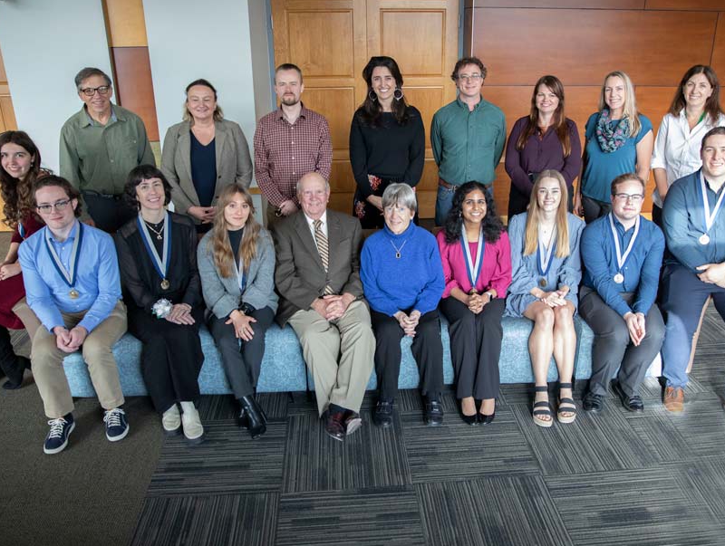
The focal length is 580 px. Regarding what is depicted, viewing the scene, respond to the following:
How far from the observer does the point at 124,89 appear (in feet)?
18.2

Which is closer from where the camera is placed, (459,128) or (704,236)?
(704,236)

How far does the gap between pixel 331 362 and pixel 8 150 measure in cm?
222

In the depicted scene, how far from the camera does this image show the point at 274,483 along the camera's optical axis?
2.76 metres

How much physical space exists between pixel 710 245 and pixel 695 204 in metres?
0.26

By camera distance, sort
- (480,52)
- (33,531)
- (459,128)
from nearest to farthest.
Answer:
(33,531)
(459,128)
(480,52)

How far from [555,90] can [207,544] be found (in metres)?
3.27

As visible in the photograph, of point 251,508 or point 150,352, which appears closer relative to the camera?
point 251,508

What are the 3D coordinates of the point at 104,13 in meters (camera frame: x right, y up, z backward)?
(-2.31, 2.33, -5.25)

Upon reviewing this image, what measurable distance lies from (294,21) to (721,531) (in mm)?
5384

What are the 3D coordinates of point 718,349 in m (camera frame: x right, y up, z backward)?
(2.43, -0.52, -3.90)

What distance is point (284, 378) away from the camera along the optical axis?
11.0 feet

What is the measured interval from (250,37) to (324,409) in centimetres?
351

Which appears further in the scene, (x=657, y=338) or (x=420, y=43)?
(x=420, y=43)

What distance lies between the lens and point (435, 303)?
335 cm

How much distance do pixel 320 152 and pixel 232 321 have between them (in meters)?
1.40

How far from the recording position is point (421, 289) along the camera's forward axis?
3395 mm

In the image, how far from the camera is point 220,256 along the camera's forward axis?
3.24 metres

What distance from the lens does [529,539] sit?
2.40m

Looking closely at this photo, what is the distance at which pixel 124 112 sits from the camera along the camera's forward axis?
391 cm

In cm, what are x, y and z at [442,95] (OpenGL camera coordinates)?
(84, 186, -608)

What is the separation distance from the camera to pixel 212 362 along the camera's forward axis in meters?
3.30

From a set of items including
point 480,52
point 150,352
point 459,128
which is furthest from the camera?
point 480,52
